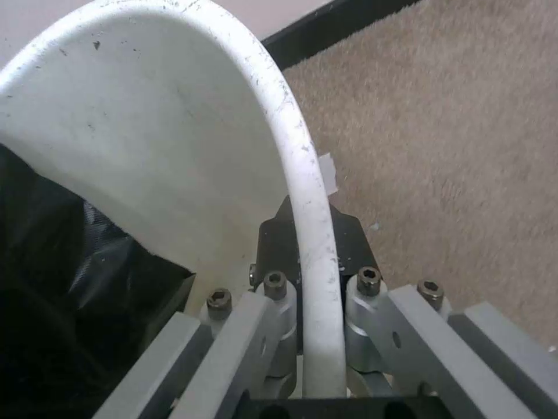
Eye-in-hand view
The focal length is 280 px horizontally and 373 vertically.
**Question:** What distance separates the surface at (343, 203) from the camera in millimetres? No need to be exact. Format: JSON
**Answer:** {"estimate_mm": 367}

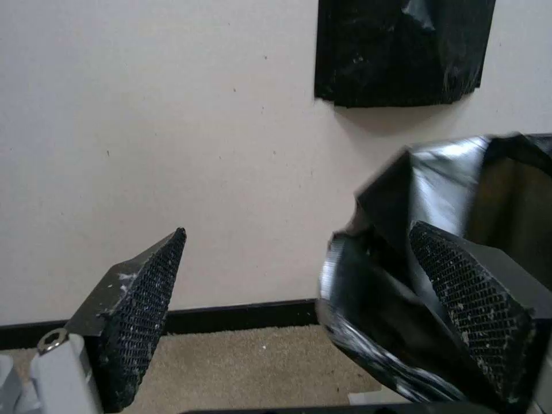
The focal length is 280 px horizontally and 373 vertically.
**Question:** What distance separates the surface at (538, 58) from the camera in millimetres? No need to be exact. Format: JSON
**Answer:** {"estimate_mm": 528}

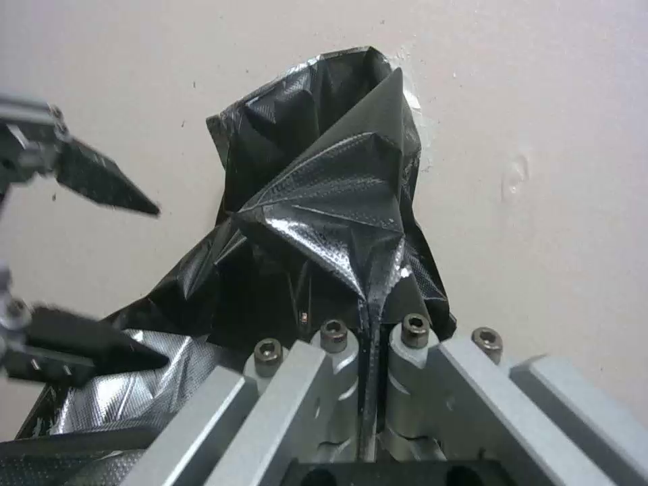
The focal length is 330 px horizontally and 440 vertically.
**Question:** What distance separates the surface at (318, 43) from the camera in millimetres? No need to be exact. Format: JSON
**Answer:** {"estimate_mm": 377}

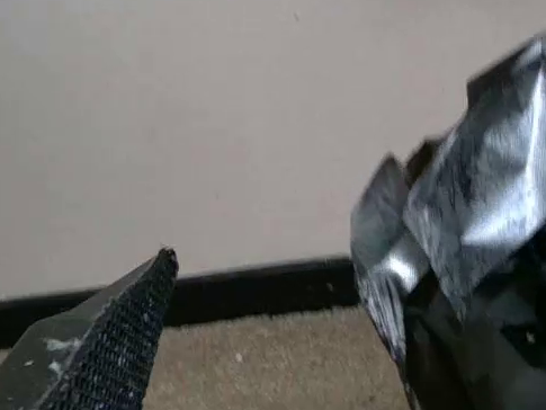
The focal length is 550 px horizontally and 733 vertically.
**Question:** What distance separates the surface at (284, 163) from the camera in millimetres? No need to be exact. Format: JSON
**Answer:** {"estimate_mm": 601}

